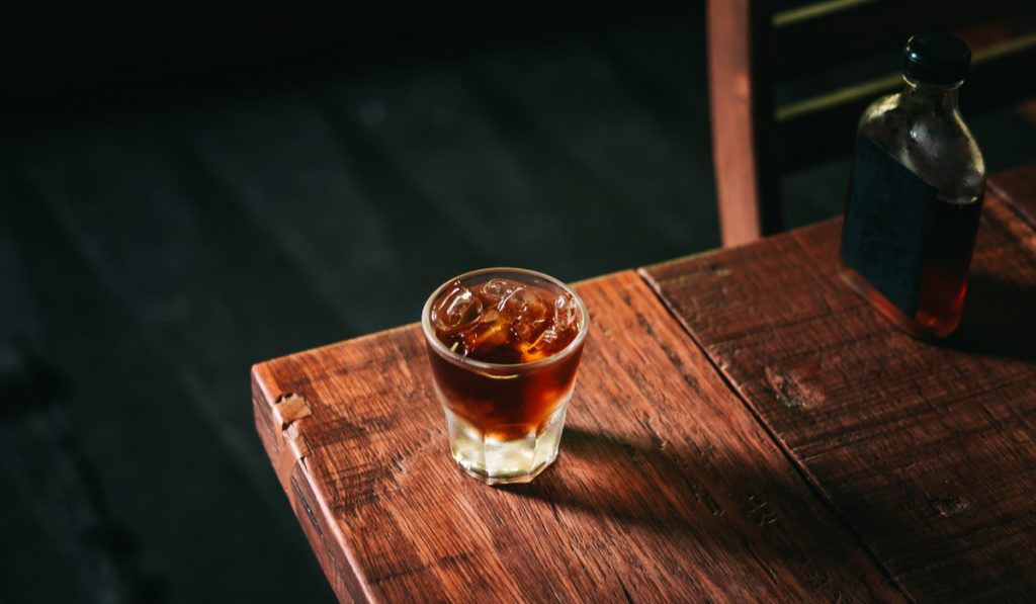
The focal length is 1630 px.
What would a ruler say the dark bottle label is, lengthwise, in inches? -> 3.6 inches
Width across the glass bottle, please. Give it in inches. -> 2.6 inches
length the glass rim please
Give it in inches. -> 3.1 inches
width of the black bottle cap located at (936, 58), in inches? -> 1.3 inches
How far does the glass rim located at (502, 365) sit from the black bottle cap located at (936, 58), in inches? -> 10.1 inches
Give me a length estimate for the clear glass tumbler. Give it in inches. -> 4.0 inches
